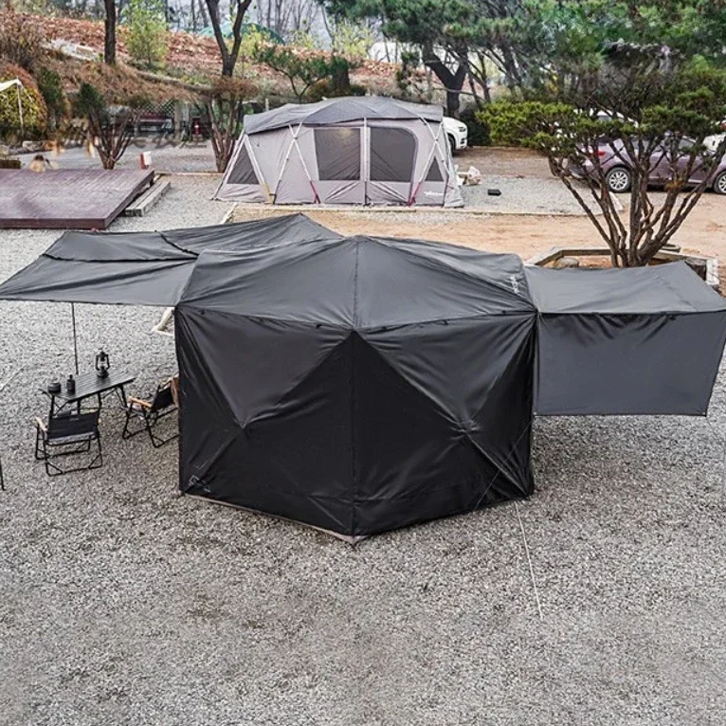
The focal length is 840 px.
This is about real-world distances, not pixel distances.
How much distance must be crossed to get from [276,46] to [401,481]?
29.5 meters

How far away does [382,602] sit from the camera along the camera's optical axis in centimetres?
522

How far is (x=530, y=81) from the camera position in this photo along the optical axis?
75.6 ft

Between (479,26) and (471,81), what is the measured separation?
427cm

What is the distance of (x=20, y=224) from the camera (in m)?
15.2

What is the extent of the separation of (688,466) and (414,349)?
280 cm

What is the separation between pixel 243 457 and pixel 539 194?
1448 cm

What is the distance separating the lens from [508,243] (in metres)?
14.3

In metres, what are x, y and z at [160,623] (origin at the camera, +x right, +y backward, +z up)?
(-1.22, -5.00, -1.56)

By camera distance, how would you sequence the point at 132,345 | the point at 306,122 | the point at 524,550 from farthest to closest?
the point at 306,122
the point at 132,345
the point at 524,550

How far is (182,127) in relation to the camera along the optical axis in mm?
28778

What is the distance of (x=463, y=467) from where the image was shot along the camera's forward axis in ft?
19.9

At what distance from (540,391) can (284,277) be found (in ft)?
6.76

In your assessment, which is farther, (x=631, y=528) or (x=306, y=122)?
(x=306, y=122)

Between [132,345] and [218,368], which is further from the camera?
[132,345]

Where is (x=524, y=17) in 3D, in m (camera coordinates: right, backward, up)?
(4.41, -22.90, 9.44)

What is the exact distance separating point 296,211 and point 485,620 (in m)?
12.5

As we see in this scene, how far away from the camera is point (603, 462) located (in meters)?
7.02

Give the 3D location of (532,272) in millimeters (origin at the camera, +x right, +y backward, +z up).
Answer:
(1435, -7098, 768)

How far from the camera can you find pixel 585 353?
6.06 m

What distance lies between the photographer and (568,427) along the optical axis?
7.66 m

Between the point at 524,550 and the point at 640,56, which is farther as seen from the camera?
the point at 640,56

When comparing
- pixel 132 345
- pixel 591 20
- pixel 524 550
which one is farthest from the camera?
pixel 591 20
